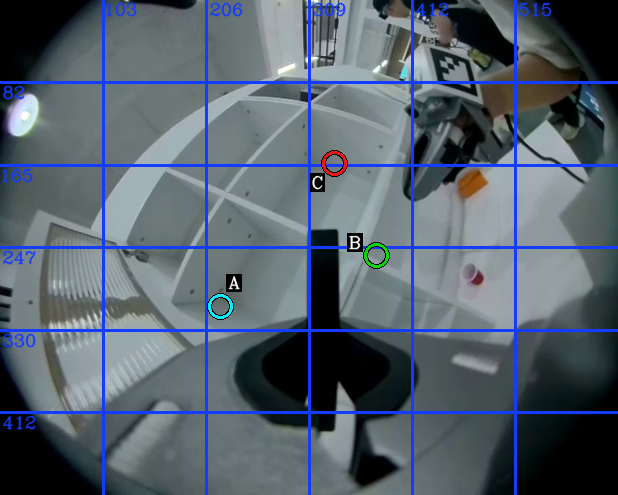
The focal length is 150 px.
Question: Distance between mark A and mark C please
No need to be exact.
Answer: Close to 0.68 metres.

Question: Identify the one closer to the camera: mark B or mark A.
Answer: It's mark A.

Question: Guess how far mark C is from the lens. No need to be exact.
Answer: Somewhere near 0.57 metres.

